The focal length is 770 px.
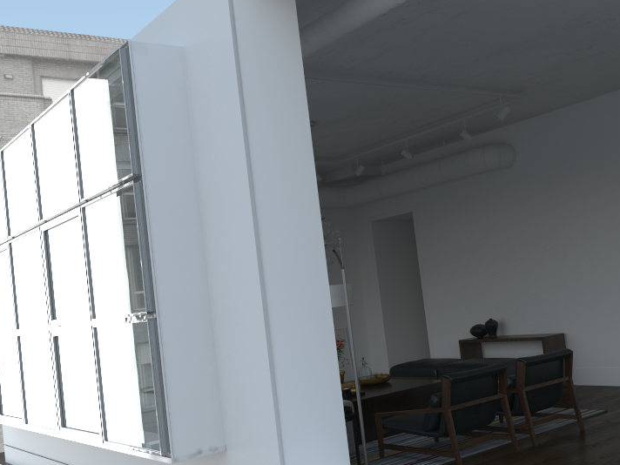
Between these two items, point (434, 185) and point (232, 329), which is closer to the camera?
point (232, 329)

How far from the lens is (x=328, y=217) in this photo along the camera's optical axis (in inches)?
468

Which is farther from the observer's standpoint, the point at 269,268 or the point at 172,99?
the point at 172,99

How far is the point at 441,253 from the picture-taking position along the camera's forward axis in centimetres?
1061

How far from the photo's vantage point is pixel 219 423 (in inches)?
173

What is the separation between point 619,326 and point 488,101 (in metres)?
2.89

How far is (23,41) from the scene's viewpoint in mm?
15502

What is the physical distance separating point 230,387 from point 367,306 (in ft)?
25.5

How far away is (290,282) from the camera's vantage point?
342cm

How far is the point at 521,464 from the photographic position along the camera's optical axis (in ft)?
18.0

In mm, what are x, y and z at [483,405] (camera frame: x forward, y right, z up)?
(5888, 1340, -1333)

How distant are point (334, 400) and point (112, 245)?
1855cm

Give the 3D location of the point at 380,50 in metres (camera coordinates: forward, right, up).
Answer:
(6.03, 0.55, 1.42)

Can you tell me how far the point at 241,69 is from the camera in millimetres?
3427

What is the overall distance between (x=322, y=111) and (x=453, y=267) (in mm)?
3623

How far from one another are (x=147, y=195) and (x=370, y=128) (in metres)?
4.88

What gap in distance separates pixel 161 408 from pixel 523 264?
628 cm

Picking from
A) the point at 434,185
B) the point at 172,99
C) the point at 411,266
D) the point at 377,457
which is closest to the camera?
the point at 172,99

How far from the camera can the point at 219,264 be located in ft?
14.3

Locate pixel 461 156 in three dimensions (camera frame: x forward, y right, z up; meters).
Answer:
(9.68, 1.91, 0.96)

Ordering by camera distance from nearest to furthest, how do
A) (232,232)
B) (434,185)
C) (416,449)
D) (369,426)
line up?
(232,232) < (416,449) < (369,426) < (434,185)

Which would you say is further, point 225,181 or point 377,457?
point 377,457

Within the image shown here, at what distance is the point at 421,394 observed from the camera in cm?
742
